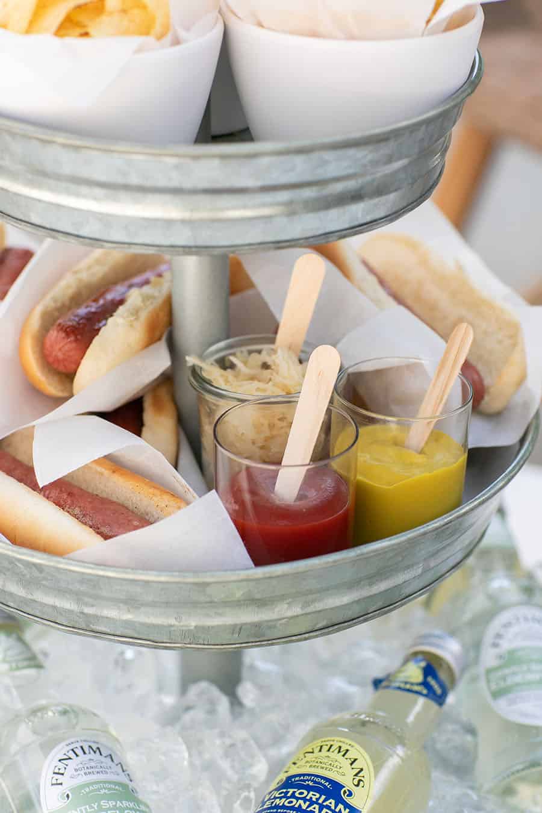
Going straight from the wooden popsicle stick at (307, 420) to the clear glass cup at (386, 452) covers 0.075 m.
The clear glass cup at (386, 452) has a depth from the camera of 0.639 m.
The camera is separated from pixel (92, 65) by 0.513 m.
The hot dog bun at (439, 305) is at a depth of 0.772 m.
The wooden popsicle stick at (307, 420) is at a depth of 0.578 m.
